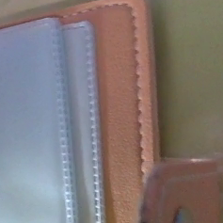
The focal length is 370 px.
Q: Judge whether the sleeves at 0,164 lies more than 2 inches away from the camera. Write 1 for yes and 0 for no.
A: 1
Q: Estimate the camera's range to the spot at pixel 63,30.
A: I'd say 4.0 inches.
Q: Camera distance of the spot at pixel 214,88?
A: 3.5 inches.
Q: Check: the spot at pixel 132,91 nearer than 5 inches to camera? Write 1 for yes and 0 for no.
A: 1
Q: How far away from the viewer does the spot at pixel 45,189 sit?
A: Estimated at 4.0 inches.
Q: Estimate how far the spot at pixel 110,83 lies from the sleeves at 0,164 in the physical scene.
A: ~1.7 inches
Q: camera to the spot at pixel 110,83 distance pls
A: The camera is 3.8 inches from the spot at pixel 110,83.
